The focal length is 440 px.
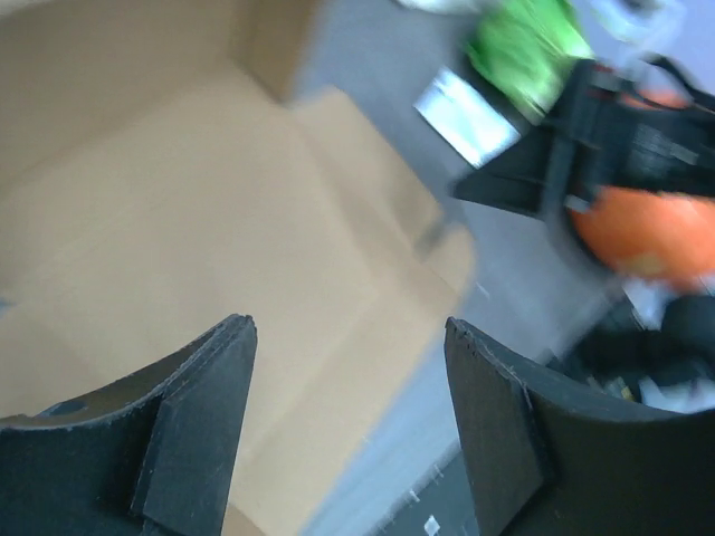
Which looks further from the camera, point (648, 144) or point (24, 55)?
point (24, 55)

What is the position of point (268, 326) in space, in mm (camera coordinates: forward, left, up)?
(336, 69, -43)

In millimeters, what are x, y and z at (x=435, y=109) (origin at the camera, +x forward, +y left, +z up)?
(478, -84, 175)

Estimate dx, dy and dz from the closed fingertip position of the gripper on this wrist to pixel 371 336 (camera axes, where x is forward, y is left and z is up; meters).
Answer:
(0.226, -0.014, -0.038)

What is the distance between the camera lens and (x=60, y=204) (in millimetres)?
290

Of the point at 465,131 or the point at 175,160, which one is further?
the point at 465,131

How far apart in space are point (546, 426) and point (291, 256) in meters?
0.30

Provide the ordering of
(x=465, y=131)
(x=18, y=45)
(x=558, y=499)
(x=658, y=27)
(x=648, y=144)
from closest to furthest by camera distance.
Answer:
(x=558, y=499), (x=648, y=144), (x=18, y=45), (x=465, y=131), (x=658, y=27)

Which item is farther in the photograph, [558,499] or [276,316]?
[276,316]

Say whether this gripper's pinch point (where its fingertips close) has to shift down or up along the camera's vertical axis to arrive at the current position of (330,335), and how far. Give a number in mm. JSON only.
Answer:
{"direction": "down", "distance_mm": 35}

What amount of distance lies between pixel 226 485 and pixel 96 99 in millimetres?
311

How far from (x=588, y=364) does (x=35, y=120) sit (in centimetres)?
54.7

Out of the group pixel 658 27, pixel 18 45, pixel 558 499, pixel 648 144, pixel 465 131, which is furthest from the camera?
pixel 658 27

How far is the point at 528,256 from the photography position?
493mm

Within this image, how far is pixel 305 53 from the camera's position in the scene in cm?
33.8

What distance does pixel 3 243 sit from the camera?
270 mm

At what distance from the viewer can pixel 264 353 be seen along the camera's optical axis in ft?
1.08

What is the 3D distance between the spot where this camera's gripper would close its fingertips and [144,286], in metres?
0.21

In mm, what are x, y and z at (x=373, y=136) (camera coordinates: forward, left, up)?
(431, -15, 131)

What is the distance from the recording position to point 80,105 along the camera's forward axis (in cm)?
31.1

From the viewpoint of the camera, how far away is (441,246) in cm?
43.7

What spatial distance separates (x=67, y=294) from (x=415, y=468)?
291mm

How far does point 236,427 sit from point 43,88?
1.002ft

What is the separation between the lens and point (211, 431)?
0.11 metres

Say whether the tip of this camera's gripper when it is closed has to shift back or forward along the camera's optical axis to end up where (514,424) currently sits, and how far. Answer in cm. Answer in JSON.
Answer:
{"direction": "back", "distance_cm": 6.0}

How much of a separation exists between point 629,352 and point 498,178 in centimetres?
26.1

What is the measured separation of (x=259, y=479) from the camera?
1.005 ft
